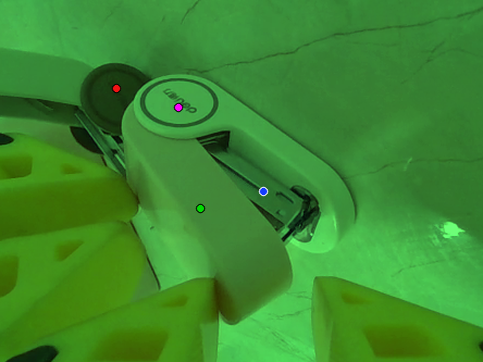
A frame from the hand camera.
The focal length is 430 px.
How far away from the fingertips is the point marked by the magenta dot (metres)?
Looks like 0.05 metres.

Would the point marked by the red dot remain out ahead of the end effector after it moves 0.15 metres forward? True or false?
False

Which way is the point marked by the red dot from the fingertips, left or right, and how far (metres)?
It's 0.05 metres to the left.

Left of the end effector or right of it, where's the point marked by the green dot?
Going by the photo, left.

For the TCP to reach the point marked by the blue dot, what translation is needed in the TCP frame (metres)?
0.00 metres to the left, 0.01 metres up and 0.02 metres forward to get there.

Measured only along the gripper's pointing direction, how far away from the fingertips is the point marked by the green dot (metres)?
Close to 0.01 metres.

